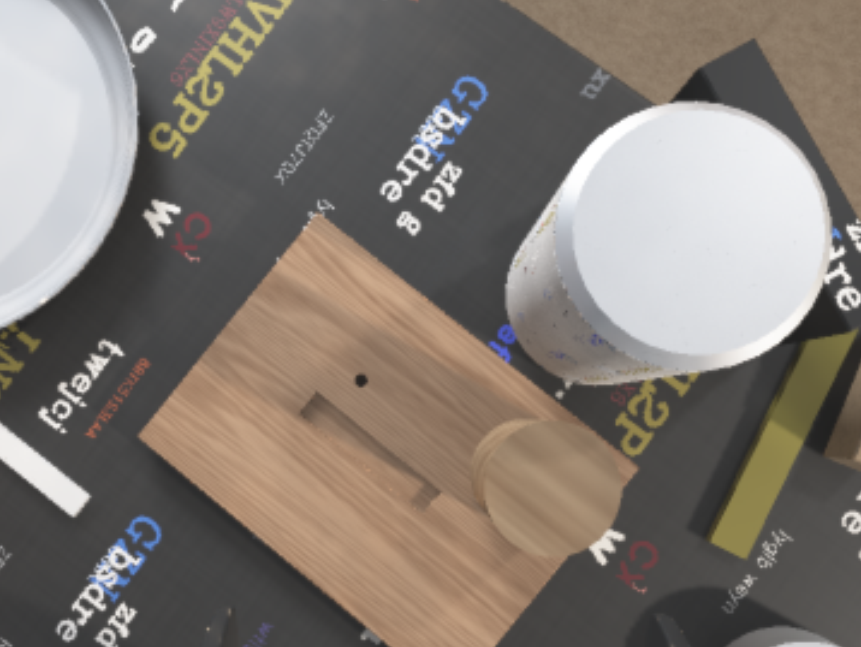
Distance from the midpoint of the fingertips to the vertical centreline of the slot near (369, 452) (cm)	2.9
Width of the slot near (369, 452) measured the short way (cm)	1.2
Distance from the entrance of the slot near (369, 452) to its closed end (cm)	0.3
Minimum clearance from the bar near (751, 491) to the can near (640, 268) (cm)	4.7
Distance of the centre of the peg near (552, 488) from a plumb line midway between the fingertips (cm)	4.3
